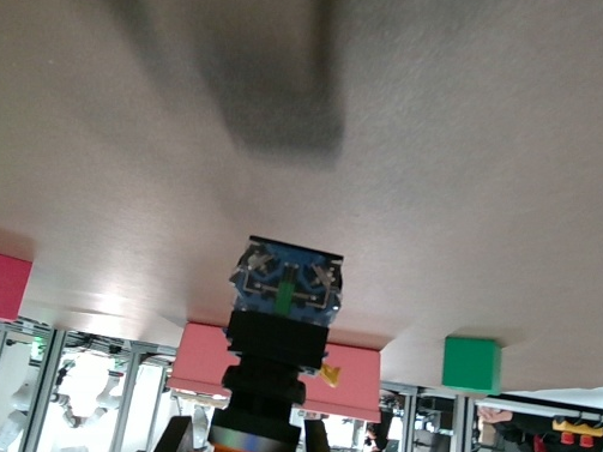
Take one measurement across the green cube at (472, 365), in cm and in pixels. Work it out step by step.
Real size: about 5.4 cm
Edges: (444, 363), (500, 367)
Size in the image = sqrt((500 - 444)^2 + (367 - 363)^2) = 56 px
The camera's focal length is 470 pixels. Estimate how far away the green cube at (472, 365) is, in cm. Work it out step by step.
Distance = focal length * real size / size in the image = 470 * 5.4 / 56 = 45.3 cm
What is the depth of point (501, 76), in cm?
11.2
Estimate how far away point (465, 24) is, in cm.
9.9
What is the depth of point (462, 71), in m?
0.112
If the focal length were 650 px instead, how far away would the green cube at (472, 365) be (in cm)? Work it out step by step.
Distance = focal length * real size / size in the image = 650 * 5.4 / 56 = 62.7 cm
